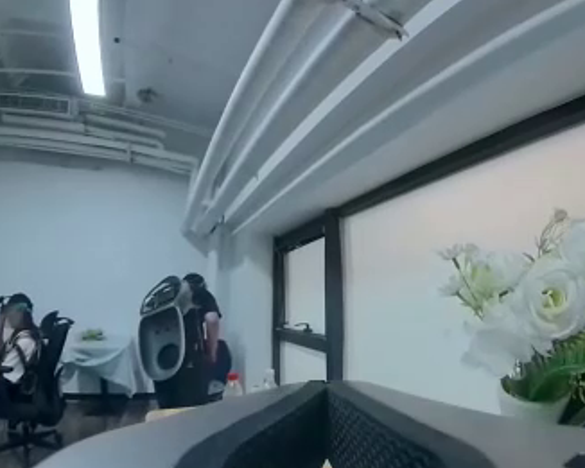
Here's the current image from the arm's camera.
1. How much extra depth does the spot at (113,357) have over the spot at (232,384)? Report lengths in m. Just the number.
1.3
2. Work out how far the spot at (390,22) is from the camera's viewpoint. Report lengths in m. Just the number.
0.7
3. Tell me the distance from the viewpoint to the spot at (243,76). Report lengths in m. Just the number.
1.0
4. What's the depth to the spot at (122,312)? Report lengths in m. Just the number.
2.6
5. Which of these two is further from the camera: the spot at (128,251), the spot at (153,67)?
spot at (128,251)
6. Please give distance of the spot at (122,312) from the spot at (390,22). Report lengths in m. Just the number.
3.2
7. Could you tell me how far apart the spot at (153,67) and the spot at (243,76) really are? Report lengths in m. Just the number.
1.9
